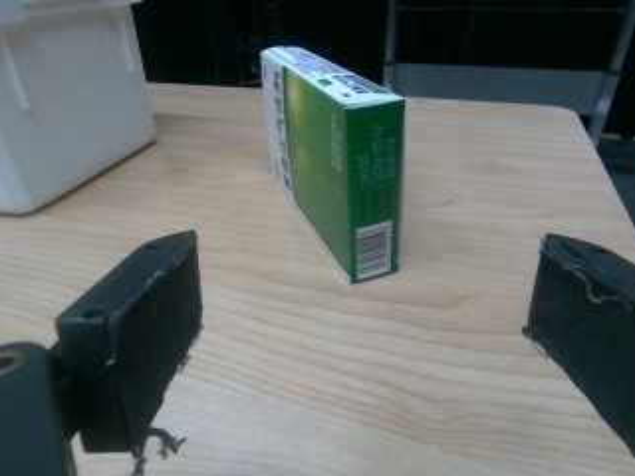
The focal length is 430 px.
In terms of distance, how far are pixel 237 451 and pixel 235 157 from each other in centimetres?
26.4

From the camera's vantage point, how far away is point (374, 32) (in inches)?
64.38

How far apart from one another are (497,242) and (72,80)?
0.997 feet

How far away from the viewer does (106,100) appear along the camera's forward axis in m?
0.34

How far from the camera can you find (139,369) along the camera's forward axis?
71 millimetres

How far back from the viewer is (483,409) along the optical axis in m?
0.16

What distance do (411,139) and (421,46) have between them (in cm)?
141.0

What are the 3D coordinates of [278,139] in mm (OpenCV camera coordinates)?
(-26, -65, 287)

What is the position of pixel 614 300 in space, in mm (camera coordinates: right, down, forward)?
(50, 11, 71)

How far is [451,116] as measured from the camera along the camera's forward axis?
1.456 feet

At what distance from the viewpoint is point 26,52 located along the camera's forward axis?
0.877ft

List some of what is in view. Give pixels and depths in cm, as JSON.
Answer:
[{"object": "carton", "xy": [340, 157], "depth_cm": 19.5}]

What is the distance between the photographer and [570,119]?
0.43 m

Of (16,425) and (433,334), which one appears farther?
(433,334)

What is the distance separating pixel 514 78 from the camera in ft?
5.00

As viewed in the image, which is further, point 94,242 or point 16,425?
point 94,242

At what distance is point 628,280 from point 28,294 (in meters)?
0.26

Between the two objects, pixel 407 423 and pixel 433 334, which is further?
pixel 433 334
